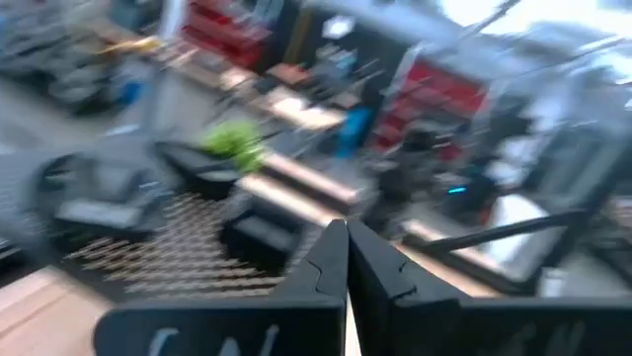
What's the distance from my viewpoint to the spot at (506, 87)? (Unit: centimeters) Around 270 centimeters.
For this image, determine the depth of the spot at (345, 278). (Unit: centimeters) Around 7 centimeters.
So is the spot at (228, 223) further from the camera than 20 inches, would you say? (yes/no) No.
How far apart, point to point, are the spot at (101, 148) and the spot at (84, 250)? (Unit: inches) Around 6 inches.
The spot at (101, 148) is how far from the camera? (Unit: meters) Around 0.32 meters.
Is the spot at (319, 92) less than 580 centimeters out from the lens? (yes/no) Yes.
